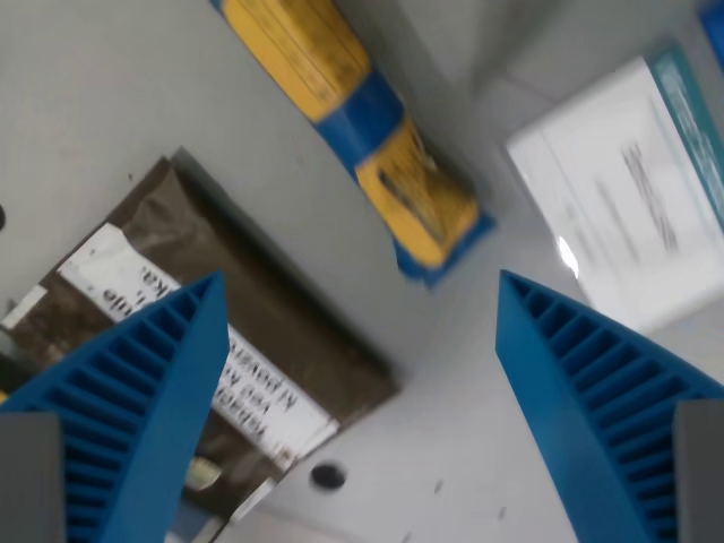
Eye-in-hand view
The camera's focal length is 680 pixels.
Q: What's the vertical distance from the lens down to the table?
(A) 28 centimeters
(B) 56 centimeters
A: A
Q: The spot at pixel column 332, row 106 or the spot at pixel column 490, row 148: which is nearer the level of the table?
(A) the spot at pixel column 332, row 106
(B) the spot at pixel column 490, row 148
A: B
